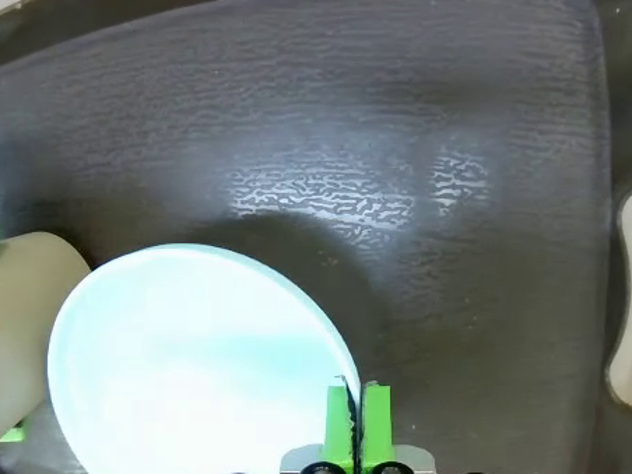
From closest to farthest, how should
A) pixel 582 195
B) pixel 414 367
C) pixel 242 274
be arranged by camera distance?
pixel 242 274 → pixel 582 195 → pixel 414 367

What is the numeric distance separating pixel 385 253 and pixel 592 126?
0.307ft

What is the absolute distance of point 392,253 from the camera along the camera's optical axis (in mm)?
192

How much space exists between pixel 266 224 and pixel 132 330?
0.067m

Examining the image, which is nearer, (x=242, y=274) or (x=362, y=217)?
(x=242, y=274)

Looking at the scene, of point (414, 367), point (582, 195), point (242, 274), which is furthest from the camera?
point (414, 367)

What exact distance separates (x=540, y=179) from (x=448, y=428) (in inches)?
4.30

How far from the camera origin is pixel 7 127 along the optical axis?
22.2cm

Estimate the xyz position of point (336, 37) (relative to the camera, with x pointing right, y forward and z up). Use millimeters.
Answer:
(7, 182, 75)

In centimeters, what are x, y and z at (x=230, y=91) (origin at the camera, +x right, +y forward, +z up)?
(-3.4, 19.4, 5.8)

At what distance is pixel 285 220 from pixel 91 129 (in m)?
0.099

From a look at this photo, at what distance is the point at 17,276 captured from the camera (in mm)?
180

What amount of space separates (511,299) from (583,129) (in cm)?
7.1

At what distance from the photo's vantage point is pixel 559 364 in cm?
18.5

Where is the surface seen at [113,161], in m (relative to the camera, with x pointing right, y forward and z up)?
(-0.089, 0.211, 0.034)

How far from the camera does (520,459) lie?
19.5cm

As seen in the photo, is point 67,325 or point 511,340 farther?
point 511,340

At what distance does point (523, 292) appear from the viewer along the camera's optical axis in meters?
0.184

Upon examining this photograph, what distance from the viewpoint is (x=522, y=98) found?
17.1 cm

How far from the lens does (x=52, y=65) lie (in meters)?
0.210

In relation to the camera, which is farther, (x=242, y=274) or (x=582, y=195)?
(x=582, y=195)

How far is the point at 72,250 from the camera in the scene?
0.217 m

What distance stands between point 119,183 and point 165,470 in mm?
122
